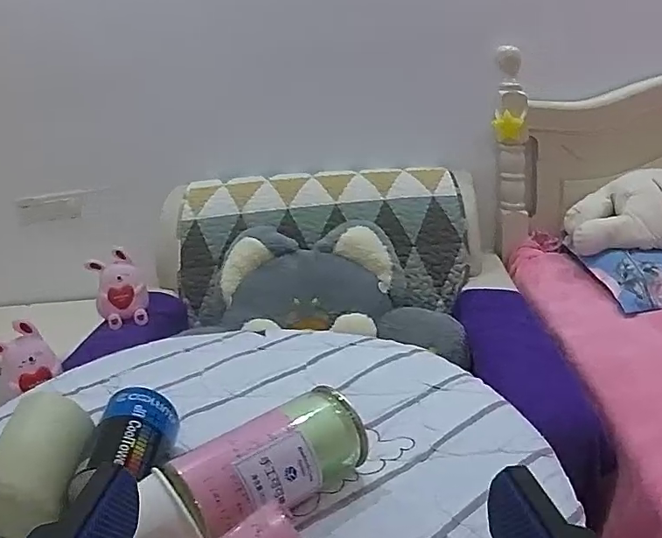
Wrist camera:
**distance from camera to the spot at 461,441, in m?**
approximately 0.403 m

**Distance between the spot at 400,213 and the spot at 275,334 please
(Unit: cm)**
approximately 63.9 cm

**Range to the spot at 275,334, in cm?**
approximately 62.6 cm

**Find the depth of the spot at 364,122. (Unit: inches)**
approximately 50.9 in

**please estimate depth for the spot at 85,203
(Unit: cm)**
approximately 142.0 cm

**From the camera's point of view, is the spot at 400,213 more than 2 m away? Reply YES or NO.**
NO

